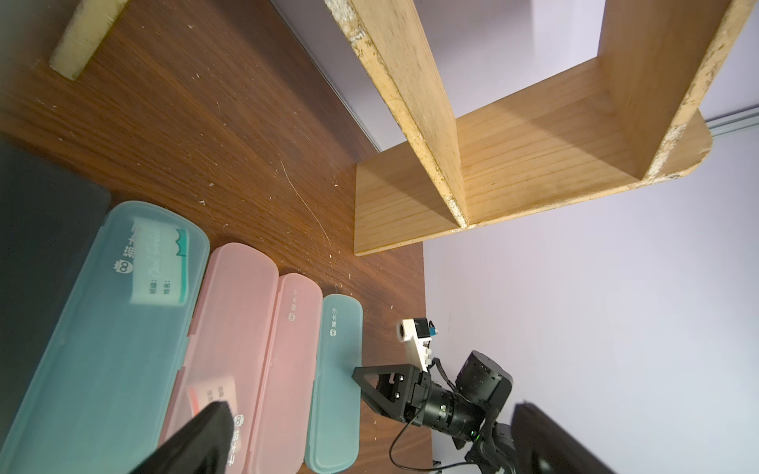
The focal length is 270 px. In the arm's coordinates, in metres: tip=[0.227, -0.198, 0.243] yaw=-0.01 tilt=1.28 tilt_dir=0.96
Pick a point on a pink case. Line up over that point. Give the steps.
Pink case: pixel (283, 409)
Spot straight below the gripper: (113, 401)
Offset right in the image: about 0.157 m
Offset up in the image: about -0.011 m
Image right, in the arm's axes = (cos(yaw), sin(yaw)) = (cos(-0.01), sin(-0.01)) = (1.000, -0.010)
Image up, in the arm's axes = (-sin(yaw), cos(yaw)) = (0.010, 1.000)
Move = offset right * image right + offset up * image up = 0.157 * (1.000, -0.010) + (-0.011) * (0.010, 1.000) = (0.157, -0.013) m
Target = tip + move = (0.227, -0.198) + (0.157, -0.013) = (0.384, -0.211) m
Distance to move = sqrt(0.157^2 + (-0.013)^2) = 0.158 m
Already lined up (within 0.02 m)? 0.158 >= 0.02, so no
